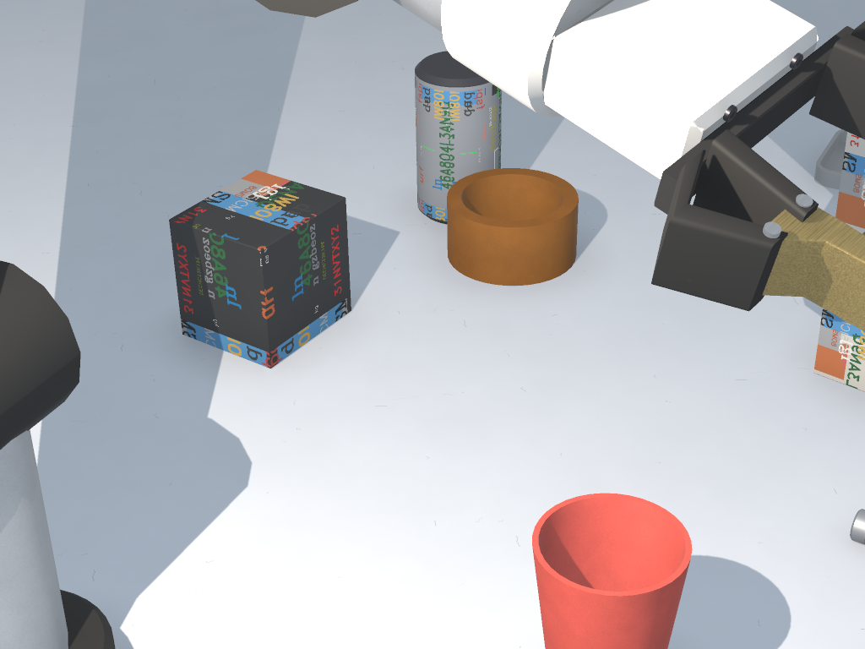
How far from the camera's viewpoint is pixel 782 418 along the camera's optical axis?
96.0cm

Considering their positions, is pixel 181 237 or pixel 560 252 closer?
pixel 181 237

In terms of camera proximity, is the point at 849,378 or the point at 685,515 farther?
the point at 849,378

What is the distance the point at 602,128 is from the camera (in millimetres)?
442

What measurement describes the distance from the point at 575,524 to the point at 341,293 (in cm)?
36.5

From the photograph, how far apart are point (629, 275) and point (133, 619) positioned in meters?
0.47

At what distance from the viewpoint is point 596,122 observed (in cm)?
44.3

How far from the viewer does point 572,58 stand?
1.429ft

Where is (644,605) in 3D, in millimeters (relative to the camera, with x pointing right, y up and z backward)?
(96, -127, -687)

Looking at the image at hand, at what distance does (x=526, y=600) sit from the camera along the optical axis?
0.82m

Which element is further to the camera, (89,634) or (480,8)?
(89,634)

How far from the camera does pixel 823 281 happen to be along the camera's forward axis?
403 millimetres

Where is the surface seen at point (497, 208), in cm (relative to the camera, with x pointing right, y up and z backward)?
(5.0, 8.9, -116.9)

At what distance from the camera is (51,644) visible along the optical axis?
0.72 metres

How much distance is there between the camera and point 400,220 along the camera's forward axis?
1196 mm

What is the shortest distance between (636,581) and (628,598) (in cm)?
7.5

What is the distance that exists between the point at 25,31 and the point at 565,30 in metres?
1.23

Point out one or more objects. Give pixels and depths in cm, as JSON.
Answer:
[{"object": "can", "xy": [453, 128], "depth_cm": 114.1}]
